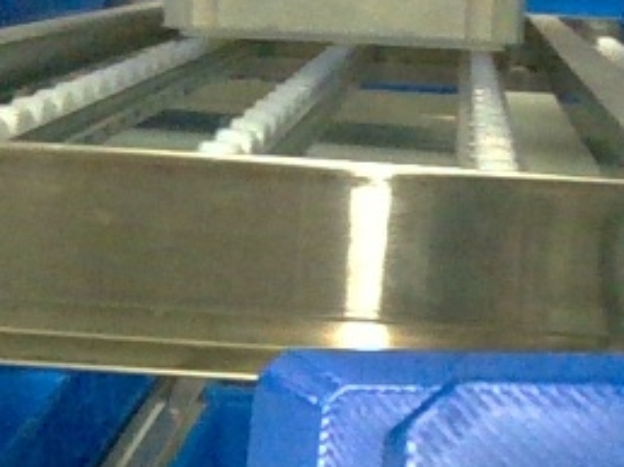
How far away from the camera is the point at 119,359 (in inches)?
17.48

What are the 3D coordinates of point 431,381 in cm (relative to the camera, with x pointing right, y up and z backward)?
(0.8, -1.0, -6.7)

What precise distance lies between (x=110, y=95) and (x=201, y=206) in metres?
0.395

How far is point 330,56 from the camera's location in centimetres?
94.3

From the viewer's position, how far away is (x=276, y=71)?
108.2 cm

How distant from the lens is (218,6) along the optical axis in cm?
105.7

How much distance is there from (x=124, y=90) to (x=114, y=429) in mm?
602

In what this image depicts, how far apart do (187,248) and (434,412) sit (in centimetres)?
35.5

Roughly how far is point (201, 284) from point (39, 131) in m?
0.272

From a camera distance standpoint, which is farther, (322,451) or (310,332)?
(310,332)

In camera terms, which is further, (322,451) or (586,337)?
(586,337)

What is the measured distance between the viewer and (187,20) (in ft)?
3.493

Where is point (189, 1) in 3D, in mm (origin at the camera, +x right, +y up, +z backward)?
(-121, 236, -1058)

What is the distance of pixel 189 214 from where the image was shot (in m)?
0.410

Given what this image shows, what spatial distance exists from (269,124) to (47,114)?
151 mm

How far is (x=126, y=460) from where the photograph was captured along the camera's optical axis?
1212 mm

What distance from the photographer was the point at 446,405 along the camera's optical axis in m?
0.066

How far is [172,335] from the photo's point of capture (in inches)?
17.02

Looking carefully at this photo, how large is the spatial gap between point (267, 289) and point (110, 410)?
2.900 ft

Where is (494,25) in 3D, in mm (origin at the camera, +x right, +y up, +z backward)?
(189, 214, -1019)
